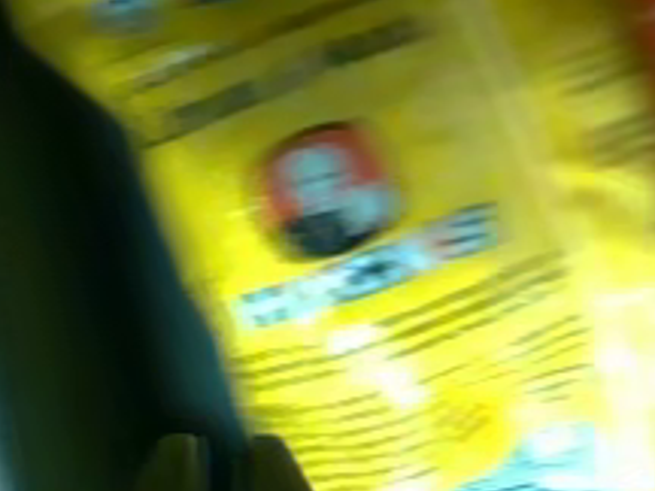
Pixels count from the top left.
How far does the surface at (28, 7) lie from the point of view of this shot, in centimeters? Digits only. 14.4
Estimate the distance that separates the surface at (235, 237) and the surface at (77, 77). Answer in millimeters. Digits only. 35
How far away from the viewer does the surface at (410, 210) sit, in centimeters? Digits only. 13.1
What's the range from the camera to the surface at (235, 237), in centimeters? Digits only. 13.5
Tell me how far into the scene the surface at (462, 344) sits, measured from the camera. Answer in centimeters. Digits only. 13.5
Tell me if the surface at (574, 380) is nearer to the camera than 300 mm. Yes
